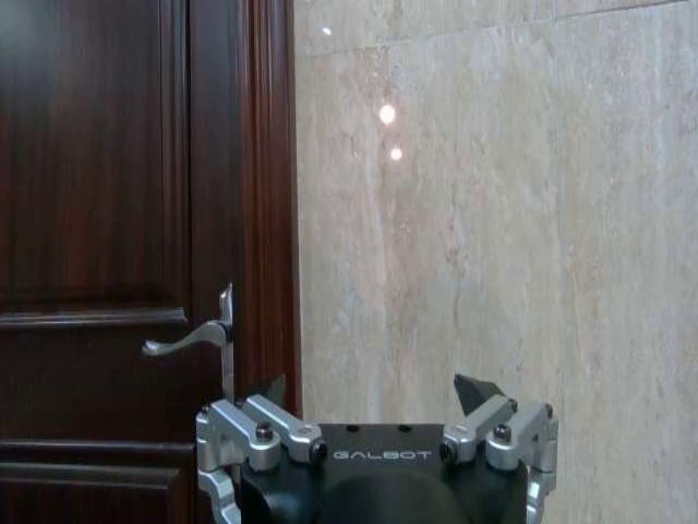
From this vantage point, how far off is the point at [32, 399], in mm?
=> The depth is 514 millimetres.
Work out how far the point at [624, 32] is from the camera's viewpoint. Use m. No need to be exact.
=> 0.31 metres from the camera.
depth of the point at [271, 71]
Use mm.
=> Roughly 343 millimetres.
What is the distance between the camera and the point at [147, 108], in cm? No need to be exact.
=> It's 49 centimetres away.
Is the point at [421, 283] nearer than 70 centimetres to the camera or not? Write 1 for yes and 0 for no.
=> 1
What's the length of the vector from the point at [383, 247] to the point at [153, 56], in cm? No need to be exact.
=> About 40 centimetres, straight-line.
